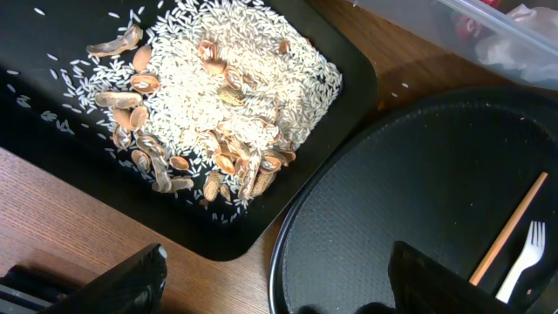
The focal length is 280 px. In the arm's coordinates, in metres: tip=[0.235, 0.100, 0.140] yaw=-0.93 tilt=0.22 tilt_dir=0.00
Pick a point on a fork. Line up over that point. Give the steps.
Fork: at (534, 248)
Where the gripper would land: (256, 152)
Error right in the image ≈ 0.313 m
Error up in the image ≈ -0.126 m
Image right, in the arm's axes = (cos(yaw), sin(yaw)) = (cos(-0.93), sin(-0.93)) = (0.598, -0.802)
Image up, in the arm's axes = (-sin(yaw), cos(yaw)) = (0.802, 0.598)
Move = error right × image right + error up × image up = 0.313 × (0.598, -0.802) + (-0.126) × (0.802, 0.598) = (0.086, -0.326) m
Goal = tip + move = (0.235, 0.100) + (0.086, -0.326) = (0.321, -0.226) m
Distance to move = √(0.086² + (-0.326)²) = 0.337 m
Lined up to begin with (within 0.02 m)? 0.337 ≥ 0.02, so no
